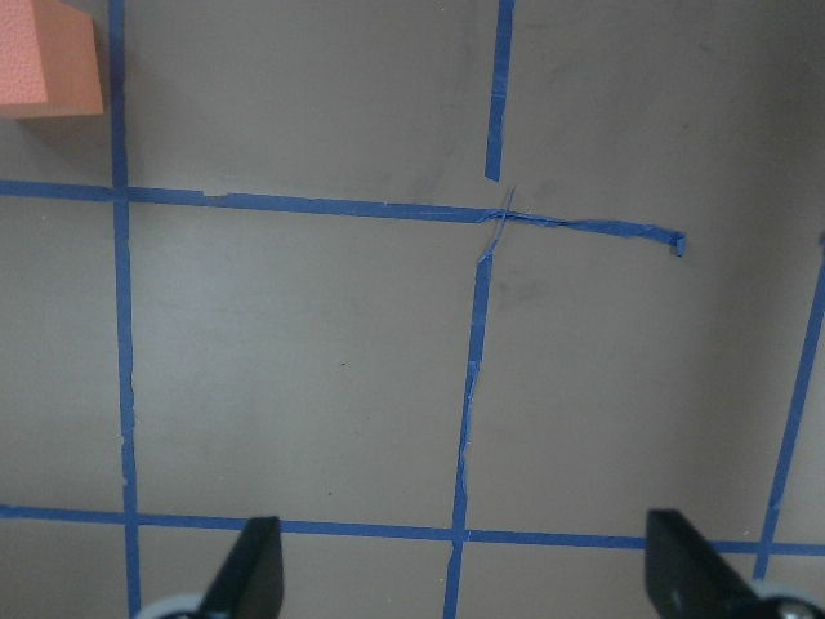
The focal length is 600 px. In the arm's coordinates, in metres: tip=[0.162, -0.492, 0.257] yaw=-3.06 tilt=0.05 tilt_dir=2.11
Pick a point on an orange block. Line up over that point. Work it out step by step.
Orange block: at (49, 78)
Going straight down, the gripper lands at: (426, 338)
Gap right in the image: about -0.205 m
Gap up in the image: about 0.162 m
Image right, in the arm's axes = (cos(yaw), sin(yaw)) = (cos(-3.06), sin(-3.06)) = (-0.997, -0.082)
Image up, in the arm's axes = (-sin(yaw), cos(yaw)) = (0.082, -0.997)
Move = gap right * image right + gap up * image up = -0.205 * (-0.997, -0.082) + 0.162 * (0.082, -0.997) = (0.218, -0.145) m
Goal = tip + move = (0.162, -0.492) + (0.218, -0.145) = (0.380, -0.637) m
Distance to move = sqrt(0.218^2 + (-0.145)^2) = 0.262 m
Lined up before the move (within 0.02 m)? 0.262 >= 0.02, so no
